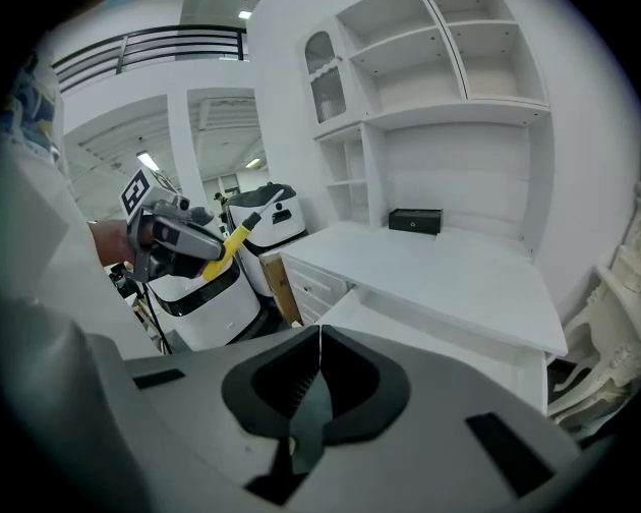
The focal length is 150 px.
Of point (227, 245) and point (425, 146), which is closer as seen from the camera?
point (227, 245)

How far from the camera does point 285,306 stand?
99.9 cm

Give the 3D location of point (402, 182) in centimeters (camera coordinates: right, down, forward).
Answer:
(43.5, -39.4, 71.3)

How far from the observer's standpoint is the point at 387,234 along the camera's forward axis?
67.1cm

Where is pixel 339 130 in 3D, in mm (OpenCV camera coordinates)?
(85, -583, 592)

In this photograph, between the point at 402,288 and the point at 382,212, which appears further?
the point at 382,212

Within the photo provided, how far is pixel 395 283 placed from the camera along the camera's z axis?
38.4 cm

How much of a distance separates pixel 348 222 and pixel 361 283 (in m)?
0.581

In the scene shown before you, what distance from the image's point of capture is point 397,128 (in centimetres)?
58.7

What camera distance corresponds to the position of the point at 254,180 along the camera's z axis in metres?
4.258

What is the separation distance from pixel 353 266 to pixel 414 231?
38.6 cm

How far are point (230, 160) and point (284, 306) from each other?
498.2 cm

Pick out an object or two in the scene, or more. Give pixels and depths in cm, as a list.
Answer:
- screwdriver [232,246]: 18.5 cm

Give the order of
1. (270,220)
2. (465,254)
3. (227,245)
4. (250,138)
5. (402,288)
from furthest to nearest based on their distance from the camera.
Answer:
(250,138) > (270,220) > (465,254) > (402,288) > (227,245)

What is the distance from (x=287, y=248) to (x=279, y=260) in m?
0.146

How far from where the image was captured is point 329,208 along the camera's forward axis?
89.4cm

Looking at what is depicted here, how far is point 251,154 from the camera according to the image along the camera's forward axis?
12.725 ft

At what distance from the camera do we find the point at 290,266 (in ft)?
2.323
